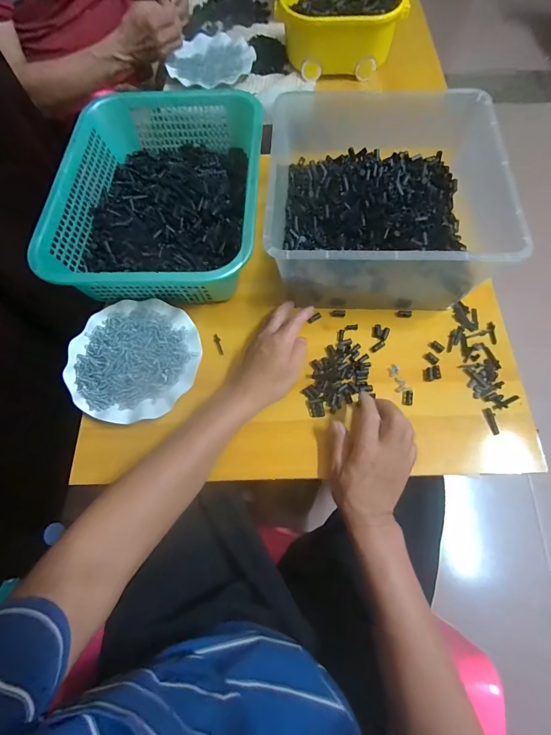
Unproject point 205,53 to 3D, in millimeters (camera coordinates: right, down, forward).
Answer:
(-151, -679, 778)

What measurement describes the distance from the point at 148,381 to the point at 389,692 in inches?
16.93

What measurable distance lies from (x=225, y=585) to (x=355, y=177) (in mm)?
615

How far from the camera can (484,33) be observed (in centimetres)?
179.0

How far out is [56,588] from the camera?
28.6 cm

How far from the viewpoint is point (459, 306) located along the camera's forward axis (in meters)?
0.518

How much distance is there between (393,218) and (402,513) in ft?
1.407

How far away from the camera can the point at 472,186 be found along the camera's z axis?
0.506 m

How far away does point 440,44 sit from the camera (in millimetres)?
1877

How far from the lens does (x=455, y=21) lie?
179.9 cm

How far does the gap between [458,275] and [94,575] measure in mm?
574

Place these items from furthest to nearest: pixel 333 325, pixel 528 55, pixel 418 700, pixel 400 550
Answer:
pixel 528 55
pixel 333 325
pixel 400 550
pixel 418 700

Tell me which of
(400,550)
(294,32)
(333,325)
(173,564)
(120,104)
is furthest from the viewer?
(294,32)

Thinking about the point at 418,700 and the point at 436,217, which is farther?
the point at 436,217

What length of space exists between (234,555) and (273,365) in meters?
0.261

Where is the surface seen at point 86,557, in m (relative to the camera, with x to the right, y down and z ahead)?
(-0.167, 0.168, 0.308)

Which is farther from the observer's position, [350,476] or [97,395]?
[97,395]

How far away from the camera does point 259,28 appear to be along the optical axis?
83.9cm

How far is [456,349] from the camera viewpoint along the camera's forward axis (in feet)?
1.618

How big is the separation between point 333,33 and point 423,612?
95.5 cm

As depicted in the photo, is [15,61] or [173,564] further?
[15,61]

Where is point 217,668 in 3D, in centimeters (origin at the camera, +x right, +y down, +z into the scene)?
(-5.6, 29.0, 33.3)

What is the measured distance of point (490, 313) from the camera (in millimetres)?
511
